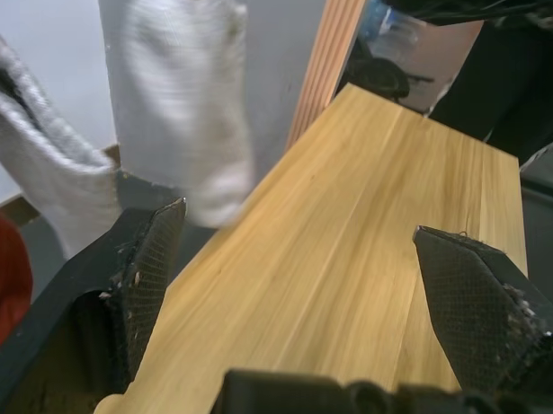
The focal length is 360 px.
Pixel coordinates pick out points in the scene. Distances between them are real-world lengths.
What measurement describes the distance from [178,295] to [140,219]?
0.22 metres

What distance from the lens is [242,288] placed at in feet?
0.97

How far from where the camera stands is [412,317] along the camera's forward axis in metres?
0.29

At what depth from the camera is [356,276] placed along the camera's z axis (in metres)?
0.32

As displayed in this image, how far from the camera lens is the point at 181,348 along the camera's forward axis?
25.5 cm

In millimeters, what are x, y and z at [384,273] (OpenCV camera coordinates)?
(98, 61, 323)

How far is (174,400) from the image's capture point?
231mm

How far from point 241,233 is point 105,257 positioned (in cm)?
27.0

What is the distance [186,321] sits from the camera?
10.67 inches

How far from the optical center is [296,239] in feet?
1.11

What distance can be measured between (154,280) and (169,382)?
0.642ft

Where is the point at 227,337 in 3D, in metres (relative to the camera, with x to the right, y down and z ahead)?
(-0.037, 0.097, 0.266)

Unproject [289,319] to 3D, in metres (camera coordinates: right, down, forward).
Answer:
(0.010, 0.089, 0.281)

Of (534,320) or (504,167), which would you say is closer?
(534,320)

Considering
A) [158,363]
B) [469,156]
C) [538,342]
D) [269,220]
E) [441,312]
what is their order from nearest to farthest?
1. [538,342]
2. [441,312]
3. [158,363]
4. [269,220]
5. [469,156]

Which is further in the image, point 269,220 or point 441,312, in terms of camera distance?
point 269,220

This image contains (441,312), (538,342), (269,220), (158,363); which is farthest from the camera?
(269,220)

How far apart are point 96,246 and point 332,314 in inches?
9.70

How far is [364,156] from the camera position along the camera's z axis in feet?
1.44

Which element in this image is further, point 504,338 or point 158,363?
point 158,363

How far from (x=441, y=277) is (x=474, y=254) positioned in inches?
0.59

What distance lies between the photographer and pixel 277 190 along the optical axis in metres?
0.38

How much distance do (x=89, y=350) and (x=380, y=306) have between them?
0.888ft
